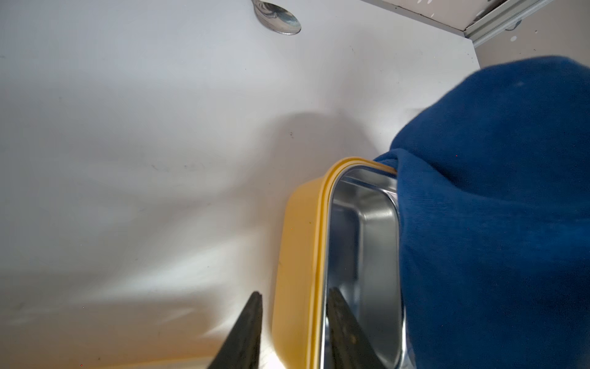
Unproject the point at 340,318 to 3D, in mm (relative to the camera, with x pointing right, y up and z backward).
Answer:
(17, -47, -76)

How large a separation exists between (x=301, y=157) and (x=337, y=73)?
11.6 cm

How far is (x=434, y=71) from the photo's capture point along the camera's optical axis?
36.3 centimetres

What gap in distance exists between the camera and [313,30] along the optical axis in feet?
0.766

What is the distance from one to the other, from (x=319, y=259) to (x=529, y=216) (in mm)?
85

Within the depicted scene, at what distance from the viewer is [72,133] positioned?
0.119 m

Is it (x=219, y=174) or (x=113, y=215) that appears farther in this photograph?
(x=219, y=174)

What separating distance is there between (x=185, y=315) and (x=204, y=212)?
0.061 m

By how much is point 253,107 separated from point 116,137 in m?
0.097

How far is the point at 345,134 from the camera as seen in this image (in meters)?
0.228

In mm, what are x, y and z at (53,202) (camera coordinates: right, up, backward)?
(-129, -11, -111)

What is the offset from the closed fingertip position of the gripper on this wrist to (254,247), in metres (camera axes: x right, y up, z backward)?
(-0.030, 0.003, -0.064)

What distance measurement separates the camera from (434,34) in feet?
1.278

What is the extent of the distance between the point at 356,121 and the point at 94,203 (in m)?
0.237

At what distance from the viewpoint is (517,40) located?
0.476 meters

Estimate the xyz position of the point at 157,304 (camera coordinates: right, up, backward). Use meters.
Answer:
(-0.083, -0.070, -0.125)

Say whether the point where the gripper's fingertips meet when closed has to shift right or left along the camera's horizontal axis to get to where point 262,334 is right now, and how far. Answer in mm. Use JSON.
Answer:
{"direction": "left", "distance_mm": 23}

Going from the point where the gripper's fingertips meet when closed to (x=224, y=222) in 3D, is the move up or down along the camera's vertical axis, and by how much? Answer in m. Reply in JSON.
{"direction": "up", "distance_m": 0.022}

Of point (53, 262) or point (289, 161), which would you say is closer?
point (53, 262)

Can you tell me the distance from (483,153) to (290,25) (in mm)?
194

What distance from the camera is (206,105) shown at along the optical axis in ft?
0.523

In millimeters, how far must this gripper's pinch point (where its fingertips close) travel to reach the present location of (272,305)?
76

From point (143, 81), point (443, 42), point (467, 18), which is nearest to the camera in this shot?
point (143, 81)

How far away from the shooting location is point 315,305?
0.294 ft

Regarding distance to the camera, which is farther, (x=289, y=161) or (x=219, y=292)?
(x=289, y=161)

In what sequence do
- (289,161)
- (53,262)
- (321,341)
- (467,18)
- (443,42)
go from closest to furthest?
(321,341) < (53,262) < (289,161) < (443,42) < (467,18)

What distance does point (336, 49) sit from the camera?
0.806 feet
